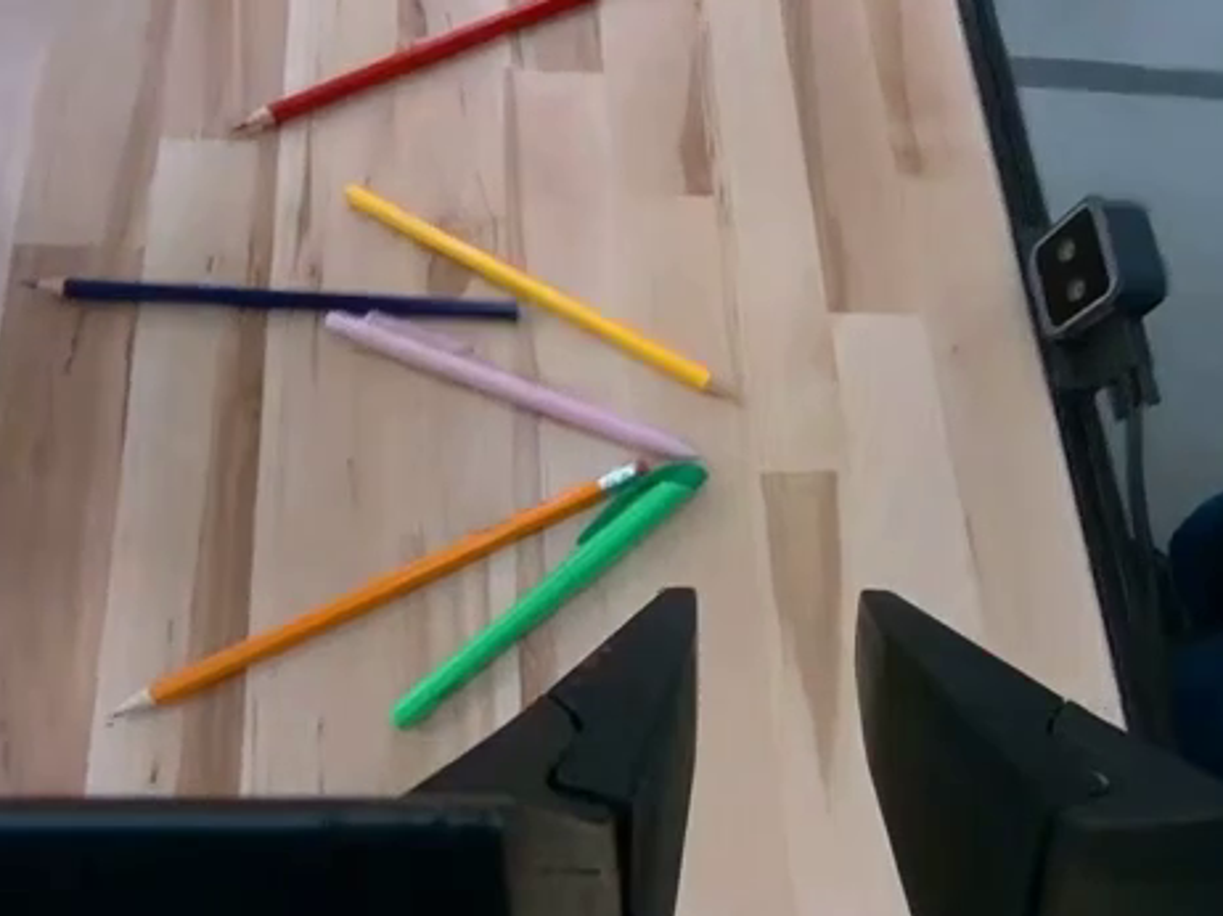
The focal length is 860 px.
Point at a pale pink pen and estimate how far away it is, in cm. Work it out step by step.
Location: (432, 353)
Opposite edges: (330, 314), (694, 450)
Span in the image = sqrt((694 - 330)^2 + (450 - 314)^2) = 389 px
Actual span: about 14.8 cm
Distance = focal length * actual span / span in the image = 860 * 14.8 / 389 = 32.7 cm
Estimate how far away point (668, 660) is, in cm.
8.3
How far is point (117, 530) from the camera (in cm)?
29.1
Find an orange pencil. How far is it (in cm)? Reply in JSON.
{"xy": [173, 687], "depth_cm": 27.5}
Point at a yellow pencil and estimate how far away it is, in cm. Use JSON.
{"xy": [504, 276], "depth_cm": 34.2}
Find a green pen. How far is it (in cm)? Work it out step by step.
Location: (657, 493)
Opposite edges: (394, 721), (690, 464)
Span in the image = sqrt((690 - 394)^2 + (721 - 464)^2) = 392 px
Actual span: about 13.6 cm
Distance = focal length * actual span / span in the image = 860 * 13.6 / 392 = 29.8 cm
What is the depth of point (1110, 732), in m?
0.070
